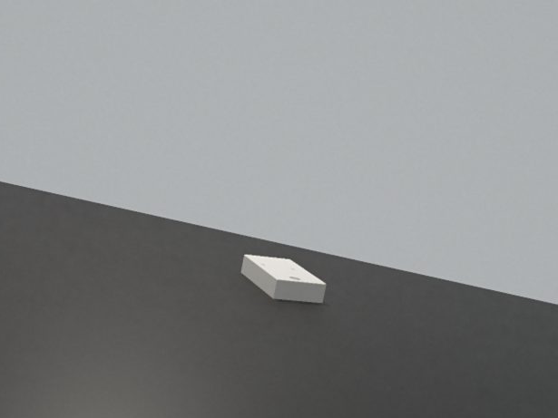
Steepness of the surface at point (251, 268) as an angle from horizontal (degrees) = 90°
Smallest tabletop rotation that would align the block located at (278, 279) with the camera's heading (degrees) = 23°
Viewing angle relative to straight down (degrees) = 82°
